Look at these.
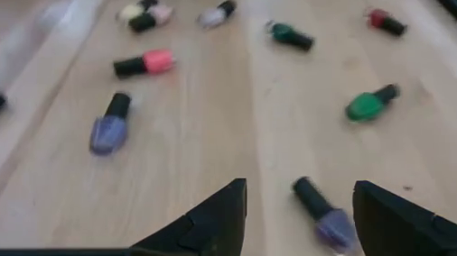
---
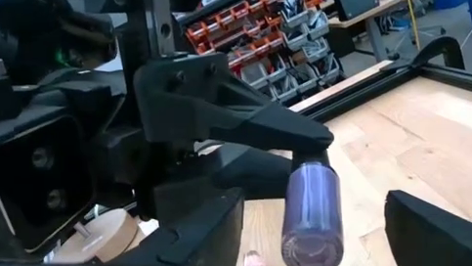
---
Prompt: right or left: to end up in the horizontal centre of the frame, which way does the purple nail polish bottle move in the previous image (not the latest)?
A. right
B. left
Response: A

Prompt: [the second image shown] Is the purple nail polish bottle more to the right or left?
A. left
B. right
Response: B

